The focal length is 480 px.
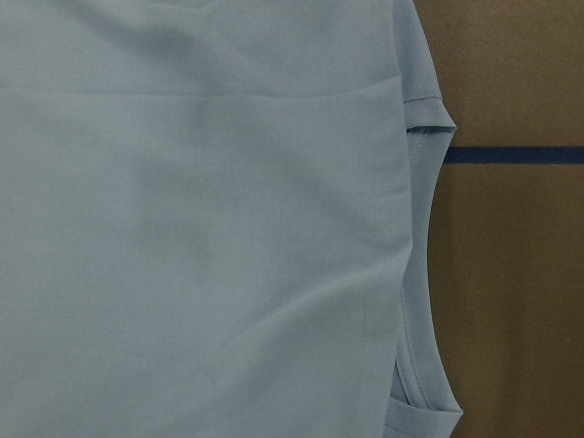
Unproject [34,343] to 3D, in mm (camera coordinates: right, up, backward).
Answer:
(-171, -83, -317)

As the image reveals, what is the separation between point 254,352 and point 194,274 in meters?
0.061

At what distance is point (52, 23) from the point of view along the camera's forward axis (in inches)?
13.29

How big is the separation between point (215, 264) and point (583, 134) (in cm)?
22.5

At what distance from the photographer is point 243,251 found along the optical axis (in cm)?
29.4

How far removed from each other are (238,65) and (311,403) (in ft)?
0.700

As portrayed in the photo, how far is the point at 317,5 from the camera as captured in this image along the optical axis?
30.1cm

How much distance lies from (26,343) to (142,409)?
0.306ft

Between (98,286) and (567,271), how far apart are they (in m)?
0.282

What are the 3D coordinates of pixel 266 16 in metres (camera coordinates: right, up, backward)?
(-0.016, 0.129, -0.306)

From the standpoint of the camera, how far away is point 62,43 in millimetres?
335

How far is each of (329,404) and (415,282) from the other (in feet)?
0.285

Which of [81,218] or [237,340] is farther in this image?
[81,218]

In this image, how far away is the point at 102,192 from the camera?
0.316 meters

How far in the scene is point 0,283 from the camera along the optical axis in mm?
327

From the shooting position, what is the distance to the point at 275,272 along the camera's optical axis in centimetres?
28.9

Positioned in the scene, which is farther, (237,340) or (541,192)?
(237,340)

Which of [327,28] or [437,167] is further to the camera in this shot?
[327,28]

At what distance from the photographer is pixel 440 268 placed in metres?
0.274

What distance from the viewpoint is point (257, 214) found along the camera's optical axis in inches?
11.60

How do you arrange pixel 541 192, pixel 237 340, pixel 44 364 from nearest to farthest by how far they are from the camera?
1. pixel 541 192
2. pixel 237 340
3. pixel 44 364

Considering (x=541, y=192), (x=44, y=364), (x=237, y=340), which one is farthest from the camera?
(x=44, y=364)

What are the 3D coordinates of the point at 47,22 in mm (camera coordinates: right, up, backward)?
(-172, 139, -339)
